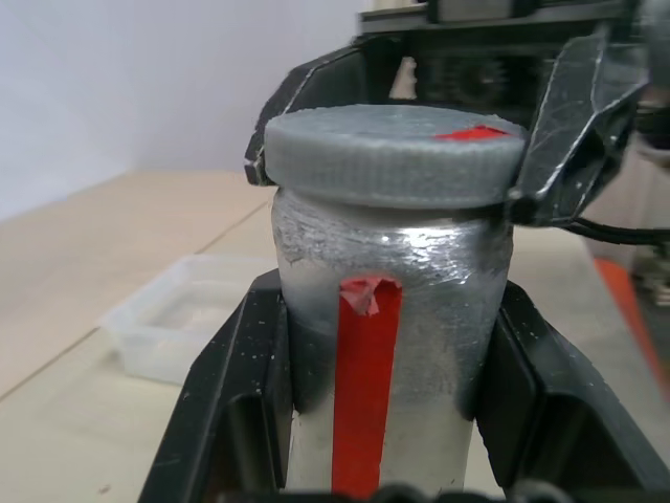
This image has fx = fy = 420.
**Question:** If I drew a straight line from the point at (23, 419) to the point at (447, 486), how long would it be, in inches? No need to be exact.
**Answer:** 10 inches

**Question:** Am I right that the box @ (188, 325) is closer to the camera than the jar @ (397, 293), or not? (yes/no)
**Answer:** no

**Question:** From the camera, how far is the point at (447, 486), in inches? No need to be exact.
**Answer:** 3 inches

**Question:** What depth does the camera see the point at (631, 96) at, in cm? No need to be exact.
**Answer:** 7 centimetres

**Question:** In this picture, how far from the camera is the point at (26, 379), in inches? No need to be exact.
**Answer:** 10 inches

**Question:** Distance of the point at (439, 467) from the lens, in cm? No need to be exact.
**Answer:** 8 centimetres

